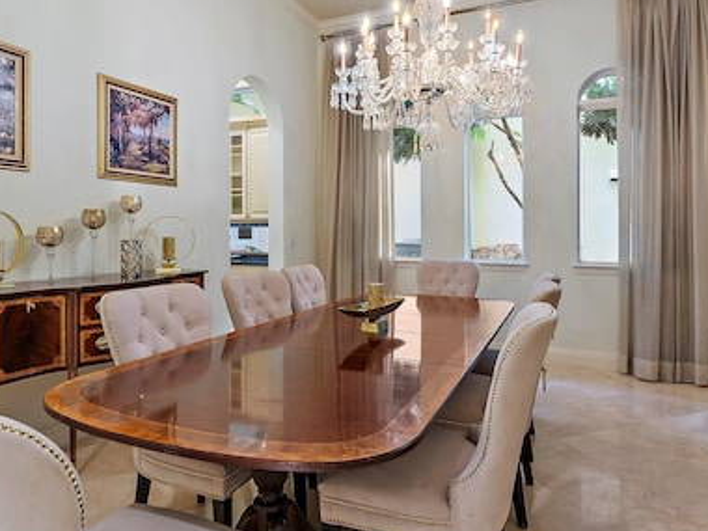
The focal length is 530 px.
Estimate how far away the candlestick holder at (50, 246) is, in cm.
270.9
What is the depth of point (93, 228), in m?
2.972
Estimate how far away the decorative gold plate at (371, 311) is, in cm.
258.3
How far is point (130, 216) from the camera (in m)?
3.229
